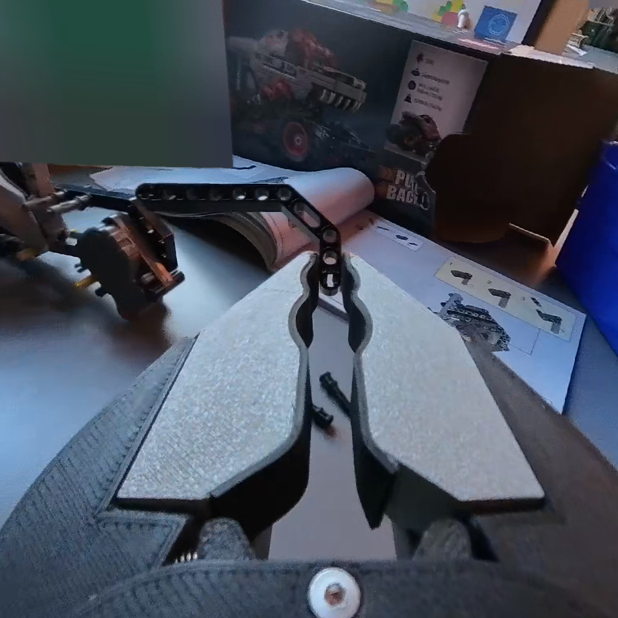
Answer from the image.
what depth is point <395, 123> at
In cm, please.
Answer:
approx. 32.6 cm
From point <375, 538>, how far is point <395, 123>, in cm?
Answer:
approx. 28.2 cm
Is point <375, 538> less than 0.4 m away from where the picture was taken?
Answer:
yes
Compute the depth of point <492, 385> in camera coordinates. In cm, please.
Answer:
approx. 8.3 cm
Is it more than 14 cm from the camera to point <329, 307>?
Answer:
yes
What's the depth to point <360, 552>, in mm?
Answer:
approx. 176 mm
